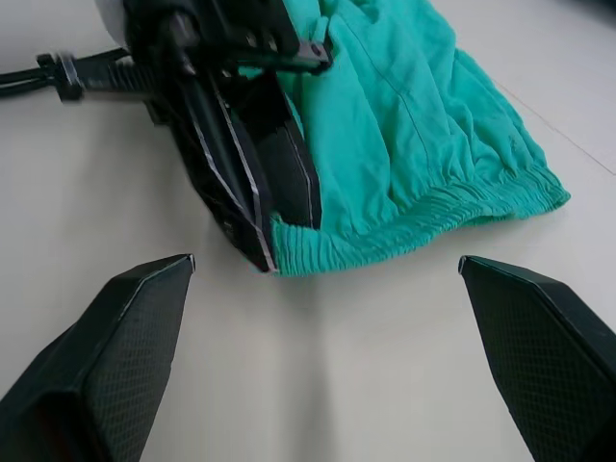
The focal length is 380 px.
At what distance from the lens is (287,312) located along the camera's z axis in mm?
164

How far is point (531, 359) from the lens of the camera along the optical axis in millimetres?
71

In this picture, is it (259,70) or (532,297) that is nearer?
(532,297)

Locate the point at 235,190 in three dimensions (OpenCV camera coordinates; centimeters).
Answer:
(-2.3, -1.2, 12.1)

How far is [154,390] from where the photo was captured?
0.075 meters

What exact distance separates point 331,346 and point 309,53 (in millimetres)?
127

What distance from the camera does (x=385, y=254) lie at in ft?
0.530

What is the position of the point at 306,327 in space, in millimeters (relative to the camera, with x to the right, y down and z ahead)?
(-1, 43, 162)

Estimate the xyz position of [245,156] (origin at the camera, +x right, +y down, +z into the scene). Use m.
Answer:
(-0.021, -0.024, 0.126)

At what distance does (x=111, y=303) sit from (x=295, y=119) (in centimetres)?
11.9

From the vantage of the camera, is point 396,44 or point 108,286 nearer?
point 108,286

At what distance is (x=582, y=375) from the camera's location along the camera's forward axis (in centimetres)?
5.9

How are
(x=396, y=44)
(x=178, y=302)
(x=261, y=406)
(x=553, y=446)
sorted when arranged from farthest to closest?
(x=396, y=44) > (x=261, y=406) > (x=178, y=302) > (x=553, y=446)

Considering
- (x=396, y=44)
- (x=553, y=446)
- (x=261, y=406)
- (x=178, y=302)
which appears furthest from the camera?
(x=396, y=44)

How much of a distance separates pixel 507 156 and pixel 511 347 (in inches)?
8.46

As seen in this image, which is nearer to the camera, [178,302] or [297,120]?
[178,302]

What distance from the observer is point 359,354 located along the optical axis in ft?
0.526

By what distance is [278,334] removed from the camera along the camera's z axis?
6.29 inches

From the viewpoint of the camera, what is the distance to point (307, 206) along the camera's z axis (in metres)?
0.151

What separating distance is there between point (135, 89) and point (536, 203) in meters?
0.221

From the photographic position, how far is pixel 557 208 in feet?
0.746

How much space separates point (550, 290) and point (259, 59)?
125mm

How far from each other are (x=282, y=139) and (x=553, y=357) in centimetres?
12.2
